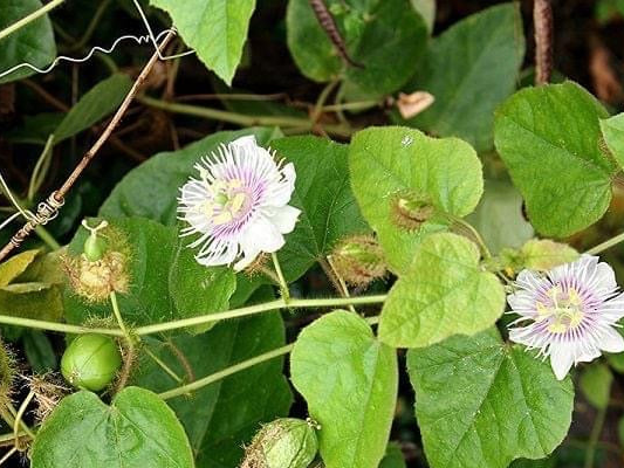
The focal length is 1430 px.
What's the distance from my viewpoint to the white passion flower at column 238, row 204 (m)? 0.471 metres
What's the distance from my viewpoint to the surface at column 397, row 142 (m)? 0.475 metres
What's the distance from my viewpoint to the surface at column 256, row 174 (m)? 0.470 metres
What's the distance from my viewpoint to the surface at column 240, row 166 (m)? 0.473 metres
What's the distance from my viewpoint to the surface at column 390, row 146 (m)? 0.475 metres
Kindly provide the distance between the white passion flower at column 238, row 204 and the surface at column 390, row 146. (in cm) 5.4 centimetres
